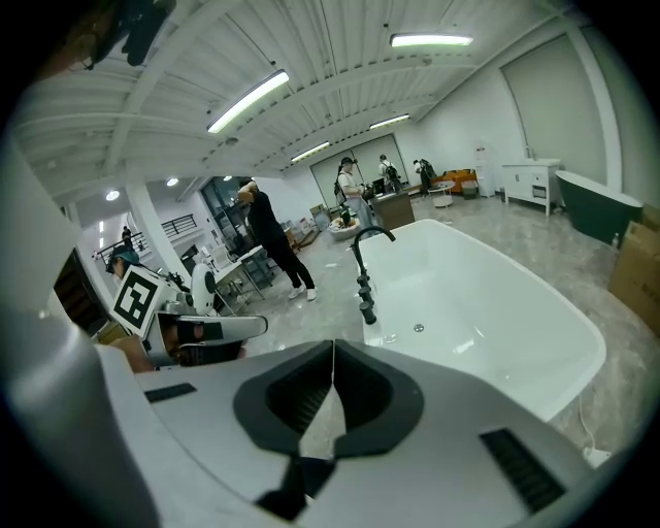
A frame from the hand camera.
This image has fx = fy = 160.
**Question:** Is the point at x=319, y=250 or the tall black faucet @ x=364, y=279 the nearer one?
**Answer:** the tall black faucet @ x=364, y=279

**Question:** What is the true 3D distance from the point at x=382, y=241 to the tall black faucet @ x=364, y=279 (metres)?
**Answer:** 0.77 meters

**Question:** distance camera the point at x=307, y=227
Use metres.
**Answer:** 6.39 meters

**Question:** The point at x=319, y=250 and the point at x=432, y=152: distance (metres)?
**Answer:** 5.24 meters

